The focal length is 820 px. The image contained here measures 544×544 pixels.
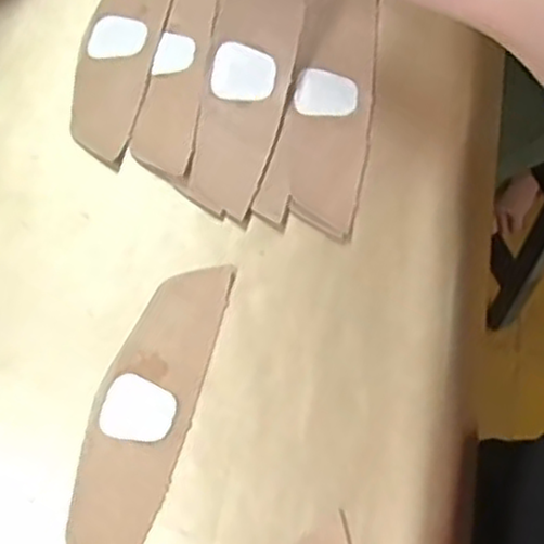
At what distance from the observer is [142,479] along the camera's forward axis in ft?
1.408

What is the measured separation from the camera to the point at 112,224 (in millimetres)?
485

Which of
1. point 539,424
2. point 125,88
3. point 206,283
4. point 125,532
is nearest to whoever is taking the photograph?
point 125,532

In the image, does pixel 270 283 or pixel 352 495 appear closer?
pixel 352 495

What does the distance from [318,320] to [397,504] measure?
0.106m

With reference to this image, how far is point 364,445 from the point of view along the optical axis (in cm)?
43.2

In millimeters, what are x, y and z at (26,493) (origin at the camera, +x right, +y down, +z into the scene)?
(-128, 116, 430)

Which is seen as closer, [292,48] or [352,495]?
[352,495]

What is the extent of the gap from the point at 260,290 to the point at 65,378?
0.390 ft

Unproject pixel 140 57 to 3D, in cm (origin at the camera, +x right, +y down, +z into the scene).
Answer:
(-8.5, -13.8, 52.6)

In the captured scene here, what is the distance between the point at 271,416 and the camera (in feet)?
1.444

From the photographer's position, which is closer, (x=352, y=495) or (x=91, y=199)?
(x=352, y=495)

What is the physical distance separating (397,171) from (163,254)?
0.486ft

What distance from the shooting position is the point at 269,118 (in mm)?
495

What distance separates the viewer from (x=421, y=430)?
437mm

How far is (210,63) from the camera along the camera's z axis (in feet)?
1.648

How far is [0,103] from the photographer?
1.717 feet

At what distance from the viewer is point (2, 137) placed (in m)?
0.512

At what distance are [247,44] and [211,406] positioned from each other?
0.219 meters

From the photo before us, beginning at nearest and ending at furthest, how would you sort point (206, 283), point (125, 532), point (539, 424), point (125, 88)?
1. point (125, 532)
2. point (206, 283)
3. point (125, 88)
4. point (539, 424)

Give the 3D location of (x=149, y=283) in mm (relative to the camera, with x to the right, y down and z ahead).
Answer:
(-71, 6, 471)

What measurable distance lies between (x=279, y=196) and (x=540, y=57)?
162 millimetres

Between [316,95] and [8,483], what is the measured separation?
0.286 meters
